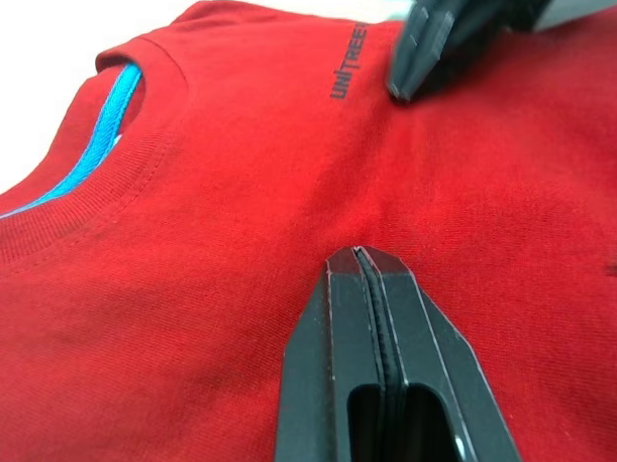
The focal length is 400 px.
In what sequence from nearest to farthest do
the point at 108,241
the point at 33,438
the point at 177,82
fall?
the point at 33,438 → the point at 108,241 → the point at 177,82

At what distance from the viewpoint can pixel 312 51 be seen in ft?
0.505

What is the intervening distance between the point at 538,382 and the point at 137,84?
0.519 ft

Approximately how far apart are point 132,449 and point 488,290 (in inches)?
3.19

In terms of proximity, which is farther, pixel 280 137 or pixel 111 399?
pixel 280 137

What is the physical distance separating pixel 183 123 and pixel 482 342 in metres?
0.107

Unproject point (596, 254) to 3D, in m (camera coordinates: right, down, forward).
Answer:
(0.068, 0.006, 0.092)

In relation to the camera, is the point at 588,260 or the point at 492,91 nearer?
the point at 588,260

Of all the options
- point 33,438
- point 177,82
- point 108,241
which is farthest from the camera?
point 177,82

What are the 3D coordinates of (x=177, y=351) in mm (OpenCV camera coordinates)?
(-28, 26, 84)

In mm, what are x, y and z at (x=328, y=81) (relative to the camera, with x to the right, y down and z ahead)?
(7, -52, 138)

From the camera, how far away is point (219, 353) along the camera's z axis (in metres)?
0.085

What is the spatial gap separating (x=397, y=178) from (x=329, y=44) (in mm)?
72

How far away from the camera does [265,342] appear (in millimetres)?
87

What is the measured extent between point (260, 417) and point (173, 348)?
24mm

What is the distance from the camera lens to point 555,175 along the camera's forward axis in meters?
0.108

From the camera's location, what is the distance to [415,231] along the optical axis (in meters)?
0.105

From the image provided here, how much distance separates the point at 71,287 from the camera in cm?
9.5

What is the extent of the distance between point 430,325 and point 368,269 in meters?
0.017

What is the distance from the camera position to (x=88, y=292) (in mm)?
94

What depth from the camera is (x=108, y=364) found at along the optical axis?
8.3 centimetres

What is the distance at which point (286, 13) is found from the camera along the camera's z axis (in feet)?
0.593

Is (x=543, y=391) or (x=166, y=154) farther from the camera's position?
(x=166, y=154)
